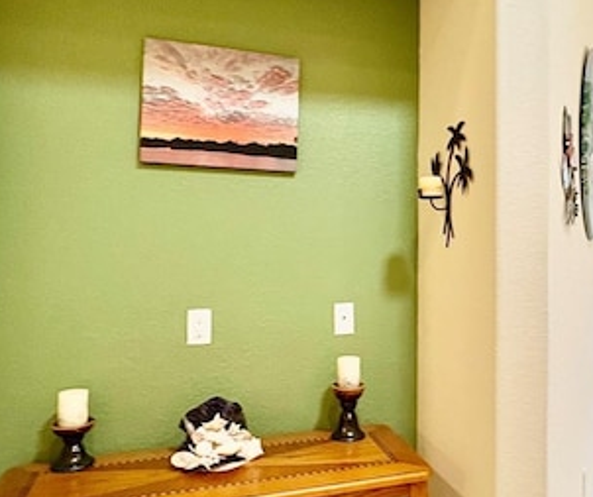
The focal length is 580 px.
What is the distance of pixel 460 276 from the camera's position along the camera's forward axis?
1.78 m

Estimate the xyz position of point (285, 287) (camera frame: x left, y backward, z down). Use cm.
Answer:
(2, -207, 13)

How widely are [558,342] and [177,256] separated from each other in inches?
50.4

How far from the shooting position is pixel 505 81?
1.52 m

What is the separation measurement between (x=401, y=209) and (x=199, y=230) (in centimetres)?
71

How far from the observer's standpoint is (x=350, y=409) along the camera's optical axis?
6.40ft

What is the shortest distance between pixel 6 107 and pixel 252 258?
2.75 feet

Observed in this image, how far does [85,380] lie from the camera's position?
1.99 metres

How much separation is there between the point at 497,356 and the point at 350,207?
800 mm

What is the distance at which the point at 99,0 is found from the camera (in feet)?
6.45

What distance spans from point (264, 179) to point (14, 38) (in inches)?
32.5

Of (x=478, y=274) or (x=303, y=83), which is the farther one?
(x=303, y=83)

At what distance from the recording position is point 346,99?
6.85ft

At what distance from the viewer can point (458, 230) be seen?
5.85ft

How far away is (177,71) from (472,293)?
1.19 metres

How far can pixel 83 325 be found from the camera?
1.98m

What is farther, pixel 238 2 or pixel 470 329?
pixel 238 2

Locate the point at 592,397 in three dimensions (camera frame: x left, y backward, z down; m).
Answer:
(-1.55, -2.81, 0.79)

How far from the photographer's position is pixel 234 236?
2.04 meters

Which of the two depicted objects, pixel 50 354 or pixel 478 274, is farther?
pixel 50 354

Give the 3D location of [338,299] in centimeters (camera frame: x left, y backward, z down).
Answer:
(-17, -210, 18)
